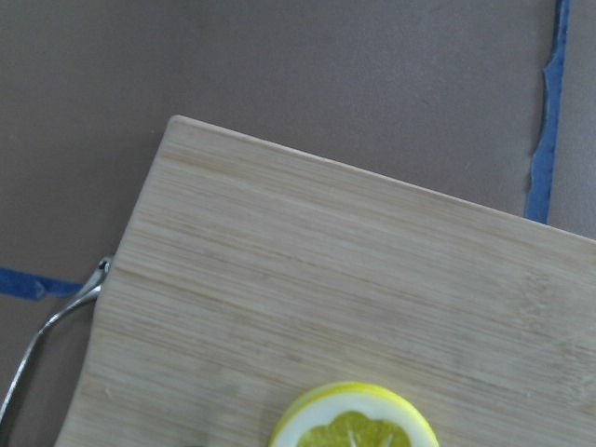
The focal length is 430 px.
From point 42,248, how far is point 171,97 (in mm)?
84

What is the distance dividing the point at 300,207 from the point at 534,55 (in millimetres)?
135

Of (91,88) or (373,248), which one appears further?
(91,88)

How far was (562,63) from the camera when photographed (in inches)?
7.86

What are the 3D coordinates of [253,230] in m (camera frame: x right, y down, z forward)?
(-0.017, 0.003, 0.165)

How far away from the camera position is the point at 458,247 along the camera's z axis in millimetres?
167

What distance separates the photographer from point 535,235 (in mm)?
168

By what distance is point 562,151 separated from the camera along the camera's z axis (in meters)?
0.192

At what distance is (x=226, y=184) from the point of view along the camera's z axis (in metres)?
0.168

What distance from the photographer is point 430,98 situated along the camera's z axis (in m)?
0.195

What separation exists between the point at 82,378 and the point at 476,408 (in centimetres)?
14.2

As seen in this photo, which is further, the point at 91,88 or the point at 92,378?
the point at 91,88

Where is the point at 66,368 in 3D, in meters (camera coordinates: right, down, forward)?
(-0.091, 0.058, 0.169)

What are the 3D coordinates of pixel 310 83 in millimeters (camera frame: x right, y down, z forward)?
(5, -63, 195)

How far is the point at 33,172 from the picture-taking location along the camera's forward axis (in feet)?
0.605

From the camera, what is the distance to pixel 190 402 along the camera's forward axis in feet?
0.503

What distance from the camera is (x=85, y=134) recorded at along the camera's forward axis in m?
0.188

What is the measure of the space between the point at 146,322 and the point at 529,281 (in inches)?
5.71

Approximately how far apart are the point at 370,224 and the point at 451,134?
6.2 centimetres

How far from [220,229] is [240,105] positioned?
0.061 m
